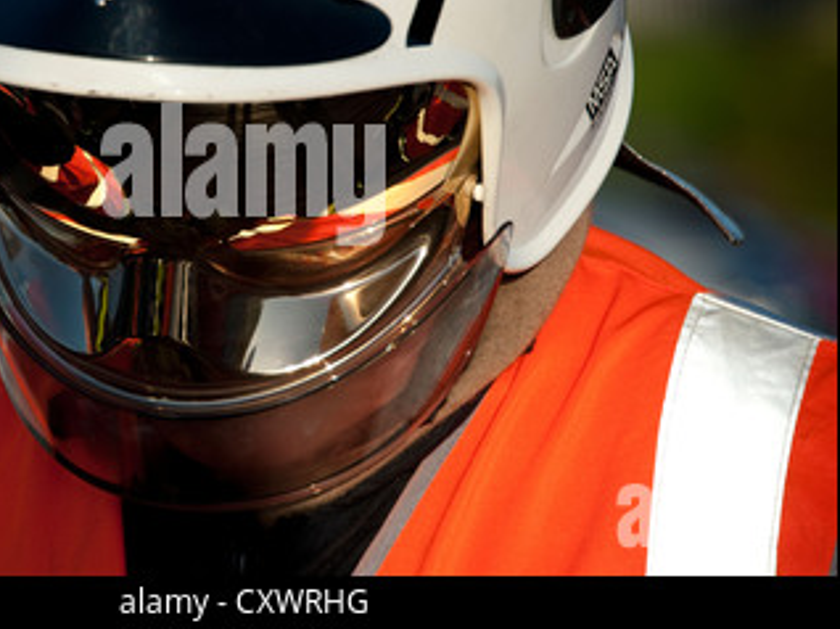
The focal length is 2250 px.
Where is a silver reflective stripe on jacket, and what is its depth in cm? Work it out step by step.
Location: (725, 442)
Edge pixels: (703, 572), (748, 310)
Span in the image = √((748 − 703)² + (572 − 310)²) = 266 px
Actual span ≈ 10.0 cm
Depth = focal length × actual span / span in the image = 2250 × 10.0 / 266 = 84.6 cm
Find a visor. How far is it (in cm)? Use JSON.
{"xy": [223, 292], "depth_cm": 86.1}
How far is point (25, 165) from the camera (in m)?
0.910
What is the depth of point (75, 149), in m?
0.889
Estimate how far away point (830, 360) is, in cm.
86.8
